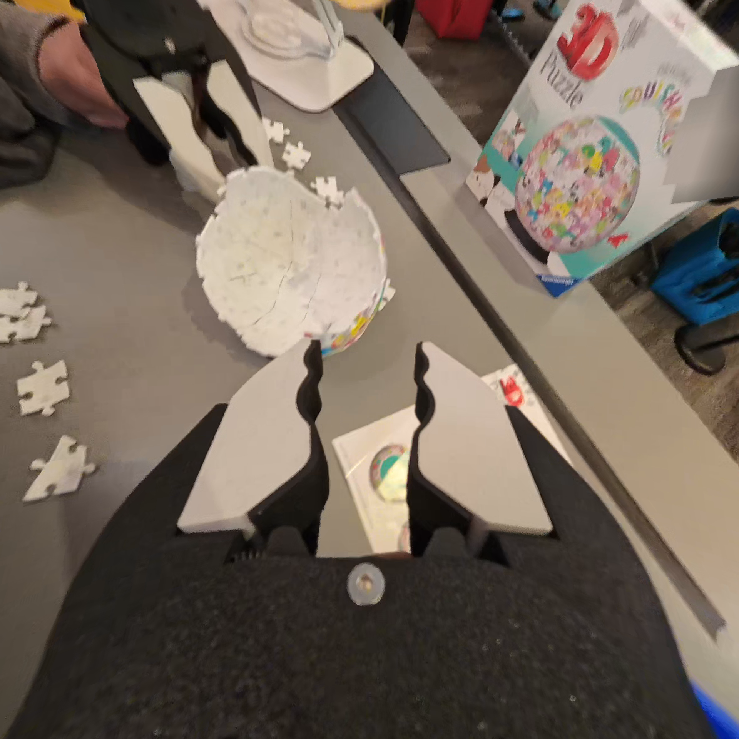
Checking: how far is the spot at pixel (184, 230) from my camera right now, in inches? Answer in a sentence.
From the viewpoint of this photo, the spot at pixel (184, 230) is 11.3in away.
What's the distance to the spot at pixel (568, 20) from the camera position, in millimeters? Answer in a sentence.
The spot at pixel (568, 20) sits 258mm from the camera.
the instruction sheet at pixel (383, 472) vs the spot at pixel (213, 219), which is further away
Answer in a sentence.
Checking the instruction sheet at pixel (383, 472) against the spot at pixel (213, 219), the farther from the camera turns out to be the instruction sheet at pixel (383, 472).
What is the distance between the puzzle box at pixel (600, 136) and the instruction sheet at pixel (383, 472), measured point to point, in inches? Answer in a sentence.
The direct distance between the puzzle box at pixel (600, 136) and the instruction sheet at pixel (383, 472) works out to 13.8in.
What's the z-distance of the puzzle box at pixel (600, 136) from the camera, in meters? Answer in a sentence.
The puzzle box at pixel (600, 136) appears at a camera distance of 0.275m.
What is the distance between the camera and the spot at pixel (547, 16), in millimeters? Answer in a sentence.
Along the camera's viewing axis, the spot at pixel (547, 16) is 2276mm out.
